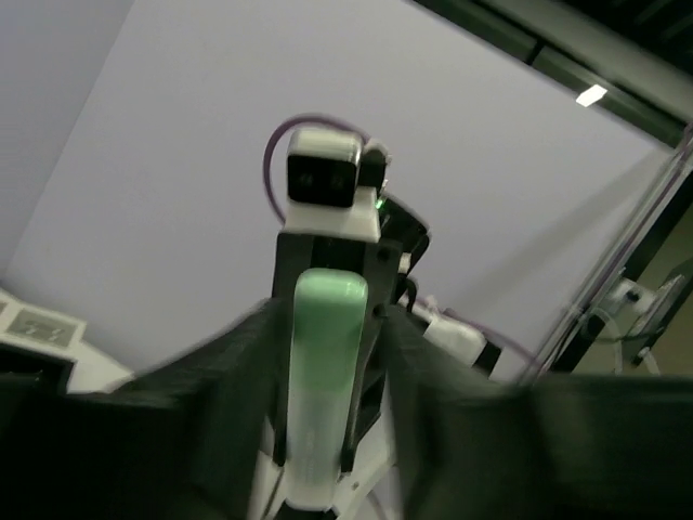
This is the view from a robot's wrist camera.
What's the depth to the spot at 152,43 in centimetres? Leave out the unit. 80.1
Let me know the depth of the spot at 290,68. [centimetres] Leave out the unit. 77.7
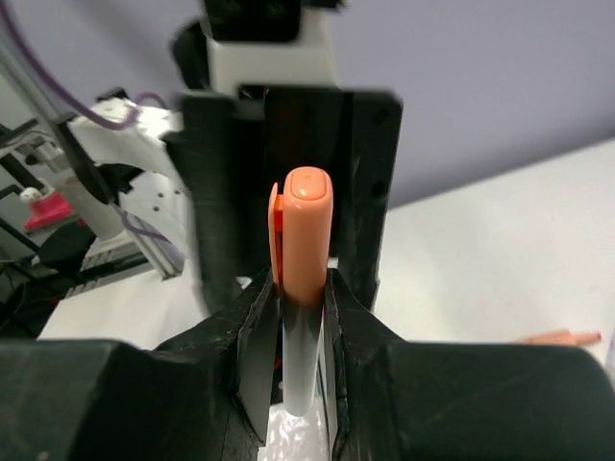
What's the depth to the spot at 395,207 in centimetres? Leave out the unit. 81.3
Let me know the depth of the spot at 472,183. [centimetres] Leave out the unit. 75.1
